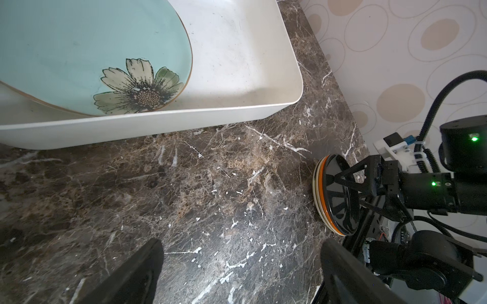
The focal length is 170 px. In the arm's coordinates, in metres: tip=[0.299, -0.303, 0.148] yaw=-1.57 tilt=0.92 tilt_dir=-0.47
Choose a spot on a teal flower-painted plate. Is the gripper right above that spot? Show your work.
Teal flower-painted plate: pixel (95, 57)
Where the gripper would land: (180, 231)
Offset right in the image ≈ -0.116 m
Offset up in the image ≈ 0.175 m
Image right, in the arm's axes = (cos(yaw), sin(yaw)) = (cos(-1.57), sin(-1.57)) = (0.001, -1.000)
Image up, in the arm's axes = (-sin(yaw), cos(yaw)) = (1.000, 0.001)
Move = offset right × image right + offset up × image up = -0.116 × (0.001, -1.000) + 0.175 × (1.000, 0.001) = (0.175, 0.116) m
New position = tip + move = (0.299, -0.303) + (0.175, 0.116) = (0.474, -0.187) m
Length of the move = √(0.175² + 0.116²) = 0.210 m
Lined up (within 0.02 m)? 0.210 ≥ 0.02, so no
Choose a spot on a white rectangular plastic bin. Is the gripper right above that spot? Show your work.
White rectangular plastic bin: pixel (246, 80)
Where the gripper would land: (180, 231)
Offset right in the image ≈ 0.090 m
Offset up in the image ≈ 0.237 m
Image right, in the arm's axes = (cos(yaw), sin(yaw)) = (cos(-1.57), sin(-1.57)) = (0.001, -1.000)
Image up, in the arm's axes = (-sin(yaw), cos(yaw)) = (1.000, 0.001)
Move = offset right × image right + offset up × image up = 0.090 × (0.001, -1.000) + 0.237 × (1.000, 0.001) = (0.237, -0.090) m
New position = tip + move = (0.299, -0.303) + (0.237, -0.090) = (0.536, -0.393) m
Length of the move = √(0.237² + (-0.090)²) = 0.254 m
Lined up (within 0.02 m)? 0.254 ≥ 0.02, so no
